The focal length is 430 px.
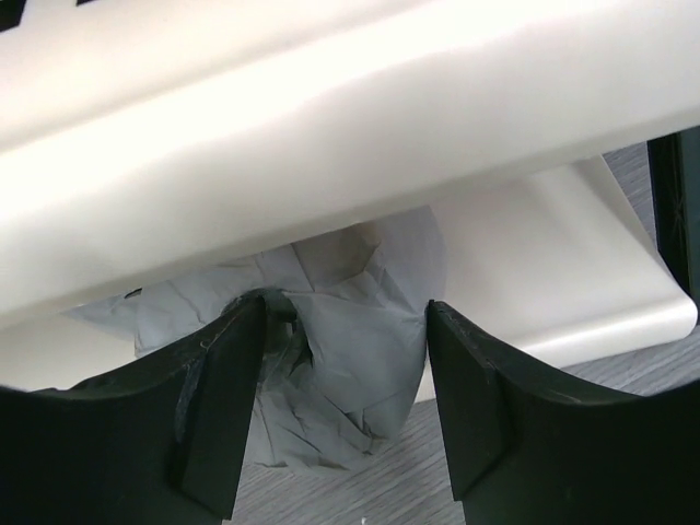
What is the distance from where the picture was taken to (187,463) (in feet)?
0.27

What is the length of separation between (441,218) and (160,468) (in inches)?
9.08

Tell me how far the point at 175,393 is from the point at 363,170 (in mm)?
52

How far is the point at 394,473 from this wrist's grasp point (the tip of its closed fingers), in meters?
0.14

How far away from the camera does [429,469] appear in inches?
9.26

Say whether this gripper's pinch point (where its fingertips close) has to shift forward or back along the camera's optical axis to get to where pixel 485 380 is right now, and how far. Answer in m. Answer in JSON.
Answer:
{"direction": "back", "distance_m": 0.063}

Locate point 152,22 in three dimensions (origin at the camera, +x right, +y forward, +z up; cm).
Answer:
(-3.4, 7.3, 4.1)

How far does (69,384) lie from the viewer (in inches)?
11.20

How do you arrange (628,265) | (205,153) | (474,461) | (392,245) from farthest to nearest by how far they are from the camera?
1. (628,265)
2. (392,245)
3. (474,461)
4. (205,153)

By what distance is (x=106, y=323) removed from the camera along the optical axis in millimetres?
207

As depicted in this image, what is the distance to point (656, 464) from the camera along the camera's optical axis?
4.3 cm

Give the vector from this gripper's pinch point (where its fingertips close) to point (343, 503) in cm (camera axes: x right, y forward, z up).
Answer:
(-0.1, 8.8, -11.7)

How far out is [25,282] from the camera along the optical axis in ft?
0.21

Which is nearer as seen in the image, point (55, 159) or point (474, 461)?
point (55, 159)

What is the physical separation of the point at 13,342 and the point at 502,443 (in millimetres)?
361

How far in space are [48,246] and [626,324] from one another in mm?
247

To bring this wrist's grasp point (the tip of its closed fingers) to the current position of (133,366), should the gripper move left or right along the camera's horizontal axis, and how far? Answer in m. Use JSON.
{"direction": "left", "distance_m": 0.041}

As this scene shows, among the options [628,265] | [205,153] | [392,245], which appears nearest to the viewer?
[205,153]

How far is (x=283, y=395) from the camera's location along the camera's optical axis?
14.7 centimetres

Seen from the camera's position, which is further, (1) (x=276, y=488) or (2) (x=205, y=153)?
(1) (x=276, y=488)

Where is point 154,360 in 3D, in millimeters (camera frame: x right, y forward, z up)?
(-42, 90, -21)

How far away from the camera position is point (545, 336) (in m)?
0.23

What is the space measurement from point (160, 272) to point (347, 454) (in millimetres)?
111

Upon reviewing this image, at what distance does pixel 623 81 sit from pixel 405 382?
11.2 centimetres

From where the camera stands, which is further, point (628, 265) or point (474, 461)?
point (628, 265)

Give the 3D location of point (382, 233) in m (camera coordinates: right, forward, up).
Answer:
(0.009, 0.132, 0.009)

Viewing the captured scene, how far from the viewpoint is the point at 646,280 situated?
22.6 cm
